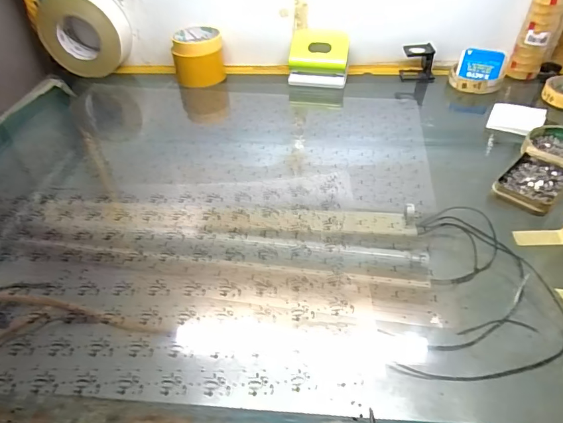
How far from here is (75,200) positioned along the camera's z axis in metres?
0.464

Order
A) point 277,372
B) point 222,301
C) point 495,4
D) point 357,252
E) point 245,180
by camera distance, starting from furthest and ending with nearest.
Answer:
point 495,4
point 245,180
point 357,252
point 222,301
point 277,372

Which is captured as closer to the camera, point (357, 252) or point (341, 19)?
point (357, 252)

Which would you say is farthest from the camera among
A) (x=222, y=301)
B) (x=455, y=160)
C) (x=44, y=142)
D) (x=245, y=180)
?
(x=455, y=160)

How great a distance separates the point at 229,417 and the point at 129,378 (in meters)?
0.085

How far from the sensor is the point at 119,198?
0.468 m

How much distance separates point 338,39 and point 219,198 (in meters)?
0.387

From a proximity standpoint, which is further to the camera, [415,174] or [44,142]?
[44,142]

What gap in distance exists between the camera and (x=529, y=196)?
437mm

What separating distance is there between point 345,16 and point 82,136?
0.576 m

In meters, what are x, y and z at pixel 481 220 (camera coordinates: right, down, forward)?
(0.313, 0.014, 0.615)

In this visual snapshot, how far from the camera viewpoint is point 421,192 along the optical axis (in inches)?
18.15

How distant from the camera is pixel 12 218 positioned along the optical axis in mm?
442

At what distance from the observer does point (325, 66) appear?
2.177 feet

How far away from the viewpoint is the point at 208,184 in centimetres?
47.9

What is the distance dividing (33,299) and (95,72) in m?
0.501

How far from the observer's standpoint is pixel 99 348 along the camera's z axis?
0.322m

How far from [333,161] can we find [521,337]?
0.331 metres

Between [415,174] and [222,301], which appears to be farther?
[415,174]

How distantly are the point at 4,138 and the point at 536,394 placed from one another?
2.726 feet

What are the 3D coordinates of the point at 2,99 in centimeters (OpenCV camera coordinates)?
(-66.7, -26.9, 92.6)

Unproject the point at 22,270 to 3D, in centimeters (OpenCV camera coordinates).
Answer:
(-25.6, 5.8, 38.2)

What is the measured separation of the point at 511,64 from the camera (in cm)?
67.8
